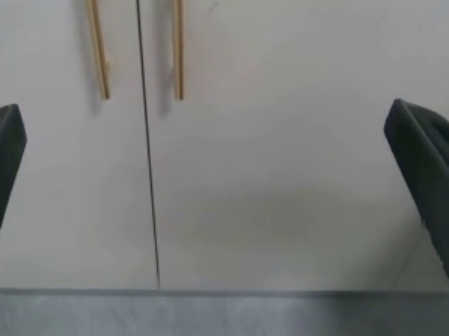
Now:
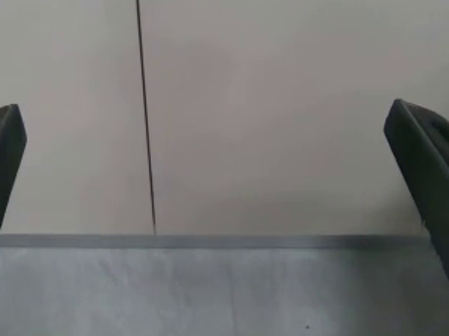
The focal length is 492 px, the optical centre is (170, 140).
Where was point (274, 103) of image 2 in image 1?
[261, 193]
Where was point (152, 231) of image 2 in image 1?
[156, 284]
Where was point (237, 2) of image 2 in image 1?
[228, 124]
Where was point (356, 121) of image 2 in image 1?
[331, 206]
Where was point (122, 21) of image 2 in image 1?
[134, 137]
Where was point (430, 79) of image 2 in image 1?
[391, 176]
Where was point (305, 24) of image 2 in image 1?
[285, 139]
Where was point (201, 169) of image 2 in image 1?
[199, 240]
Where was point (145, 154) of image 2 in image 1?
[151, 230]
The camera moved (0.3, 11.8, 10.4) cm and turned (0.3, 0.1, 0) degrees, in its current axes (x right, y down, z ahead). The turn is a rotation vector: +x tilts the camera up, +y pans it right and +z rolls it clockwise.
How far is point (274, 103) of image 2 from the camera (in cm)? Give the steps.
Same point in image 1: (261, 193)
Lens distortion: small
With the camera's turn undone = (261, 193) rotated by (-0.3, -0.1, 0) degrees = (260, 196)
Parallax in y = 196 - 103 = 93 px
Pixels from centre = 196 - 140 = 56 px
Depth = (focal length × move down - pixels from centre × move ahead) / parallax = (492 × 11.8 - 56 × 10.4) / 93 = (5805.6 - 582.4) / 93 = 5223.2 / 93 = 56.2 cm
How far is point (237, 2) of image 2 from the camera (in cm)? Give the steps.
Same point in image 1: (228, 124)
Lens distortion: small
With the camera's turn undone = (228, 124) rotated by (-0.3, -0.1, 0) degrees = (227, 127)
Parallax in y = 127 - 2 = 125 px
Pixels from centre = 127 - 140 = -13 px
Depth = (focal length × move down - pixels from centre × move ahead) / parallax = (492 × 11.8 - (-13) × 10.4) / 125 = (5805.6 - (-135.2)) / 125 = 5940.8 / 125 = 47.5 cm
